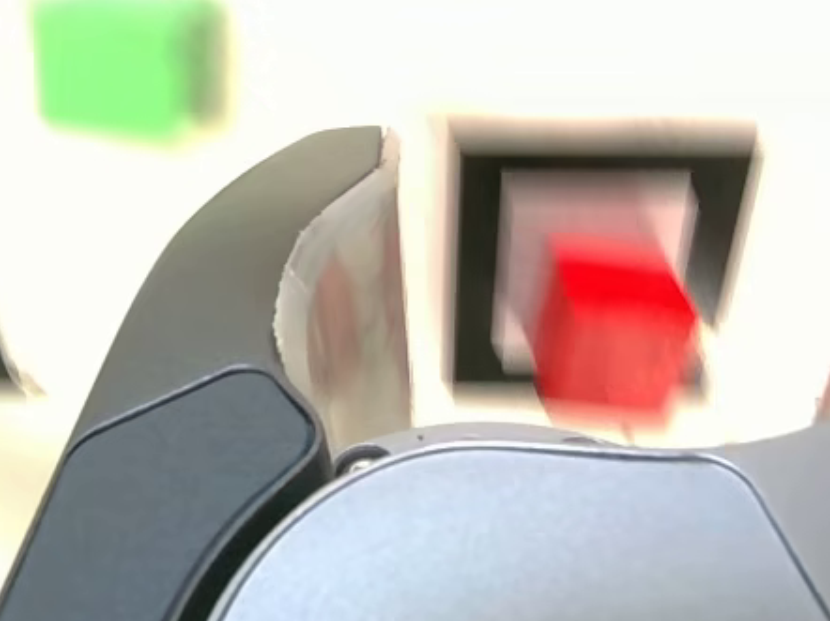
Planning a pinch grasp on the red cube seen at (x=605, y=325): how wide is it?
0.05 m
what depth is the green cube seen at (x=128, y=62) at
0.18 m
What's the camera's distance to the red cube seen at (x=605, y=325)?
0.22 m
